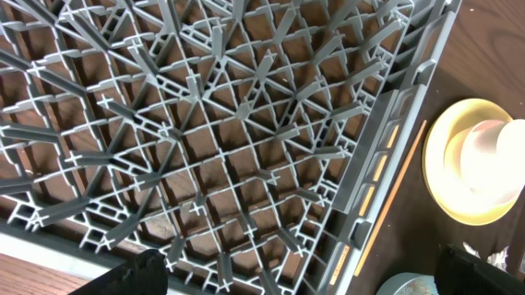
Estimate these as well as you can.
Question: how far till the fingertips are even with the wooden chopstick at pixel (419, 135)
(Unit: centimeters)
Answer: Approx. 32.9 centimeters

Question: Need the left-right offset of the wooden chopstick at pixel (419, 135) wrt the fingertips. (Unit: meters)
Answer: Right 0.175 meters

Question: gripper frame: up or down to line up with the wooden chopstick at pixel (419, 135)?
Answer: Down

